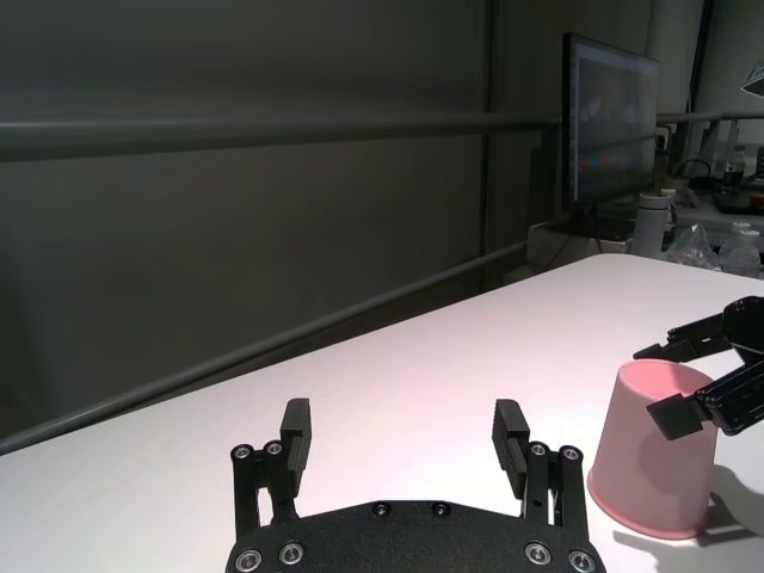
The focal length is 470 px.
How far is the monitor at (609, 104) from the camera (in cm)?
109.7
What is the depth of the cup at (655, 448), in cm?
26.9
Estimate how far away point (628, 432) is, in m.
0.26
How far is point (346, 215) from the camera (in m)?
1.10
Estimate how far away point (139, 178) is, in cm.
75.6
